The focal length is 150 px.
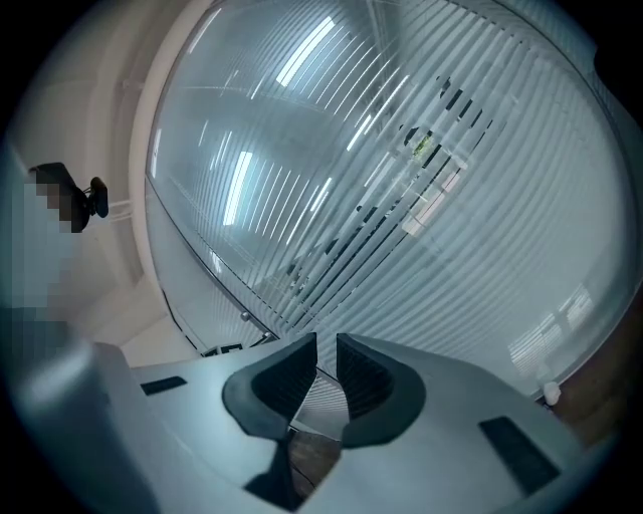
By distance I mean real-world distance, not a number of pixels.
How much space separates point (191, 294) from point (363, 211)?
891 mm

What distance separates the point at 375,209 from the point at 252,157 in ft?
0.89

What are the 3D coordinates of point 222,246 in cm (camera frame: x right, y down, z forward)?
(-29.5, -3.2, 39.2)

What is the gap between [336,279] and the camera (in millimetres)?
290

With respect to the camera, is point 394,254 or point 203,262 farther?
point 203,262

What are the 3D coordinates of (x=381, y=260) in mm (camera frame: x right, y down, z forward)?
(96, 5, 246)

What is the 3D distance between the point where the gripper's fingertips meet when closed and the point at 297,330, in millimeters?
320

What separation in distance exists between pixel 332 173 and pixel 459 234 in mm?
225

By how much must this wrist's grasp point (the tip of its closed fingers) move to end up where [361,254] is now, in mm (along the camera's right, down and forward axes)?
(71, -58, 149)

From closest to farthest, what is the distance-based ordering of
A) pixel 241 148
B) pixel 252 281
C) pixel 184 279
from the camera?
pixel 241 148 → pixel 252 281 → pixel 184 279

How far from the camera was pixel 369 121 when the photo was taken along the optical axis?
0.18 meters

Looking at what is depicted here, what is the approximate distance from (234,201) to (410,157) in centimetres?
36.9

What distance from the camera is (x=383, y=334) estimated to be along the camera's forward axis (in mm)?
293

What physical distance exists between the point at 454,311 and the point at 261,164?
47.3cm

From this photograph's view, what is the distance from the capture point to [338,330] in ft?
1.08

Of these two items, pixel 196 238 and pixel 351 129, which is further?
pixel 196 238

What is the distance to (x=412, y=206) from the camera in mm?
202

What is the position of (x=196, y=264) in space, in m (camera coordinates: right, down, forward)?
(-0.494, 0.027, 0.485)

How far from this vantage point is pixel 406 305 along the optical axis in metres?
0.25

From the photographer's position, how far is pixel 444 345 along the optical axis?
0.812 ft

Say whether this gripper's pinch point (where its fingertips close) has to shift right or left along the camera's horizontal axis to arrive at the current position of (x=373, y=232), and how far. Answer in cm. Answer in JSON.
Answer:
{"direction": "right", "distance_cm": 8.6}

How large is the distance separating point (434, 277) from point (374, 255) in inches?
4.37

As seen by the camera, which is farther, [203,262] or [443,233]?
[203,262]

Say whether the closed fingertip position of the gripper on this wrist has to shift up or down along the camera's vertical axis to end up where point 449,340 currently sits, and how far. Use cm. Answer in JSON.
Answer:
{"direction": "down", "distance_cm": 12.3}

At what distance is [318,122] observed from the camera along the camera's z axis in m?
0.20

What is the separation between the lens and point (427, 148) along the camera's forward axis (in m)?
0.16

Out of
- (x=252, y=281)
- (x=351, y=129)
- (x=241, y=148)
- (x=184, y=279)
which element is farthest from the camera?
(x=184, y=279)
